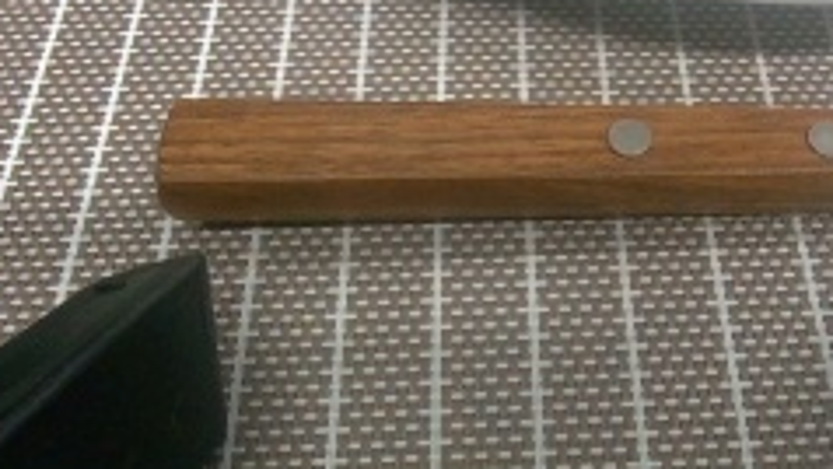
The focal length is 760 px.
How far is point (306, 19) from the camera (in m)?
0.126
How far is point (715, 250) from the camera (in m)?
0.107
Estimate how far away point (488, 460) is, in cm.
9.4
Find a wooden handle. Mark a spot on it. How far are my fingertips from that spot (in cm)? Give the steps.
Where the fingertips would meet: pixel (586, 313), depth ≈ 11.4 cm
Wooden handle: pixel (267, 162), depth ≈ 9.8 cm
Ahead = object depth − fingertip depth = 9.8 − 11.4 = -1.6 cm
Right of the fingertips ≈ -4.2 cm
Down from the fingertips ≈ -2.0 cm
Straight-line distance = √(ahead² + right² + down²) = √((-1.6)² + (-4.2)² + (-2.0)²) = 4.9 cm
